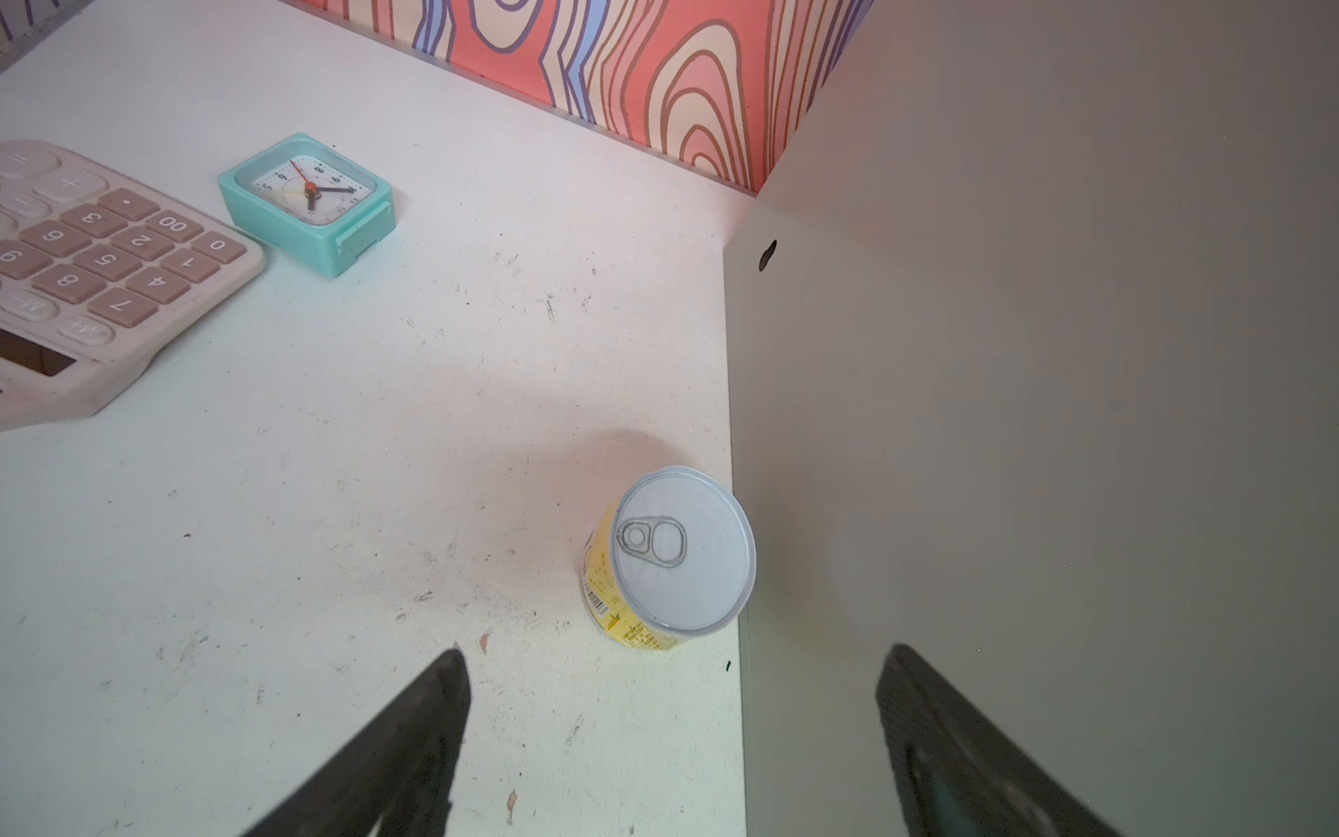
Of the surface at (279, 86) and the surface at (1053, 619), the surface at (279, 86) is lower.
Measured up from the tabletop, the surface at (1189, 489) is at 21.4 cm.
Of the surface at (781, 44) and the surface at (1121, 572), the surface at (1121, 572) is higher.
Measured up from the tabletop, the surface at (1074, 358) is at 20.5 cm.
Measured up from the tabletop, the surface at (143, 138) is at 0.0 cm.
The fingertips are 16.4 cm off the tabletop.
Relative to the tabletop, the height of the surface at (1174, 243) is 23.4 cm.
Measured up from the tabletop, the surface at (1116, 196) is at 23.1 cm.
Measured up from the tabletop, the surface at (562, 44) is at 3.6 cm.
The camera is 26.4 cm above the tabletop.
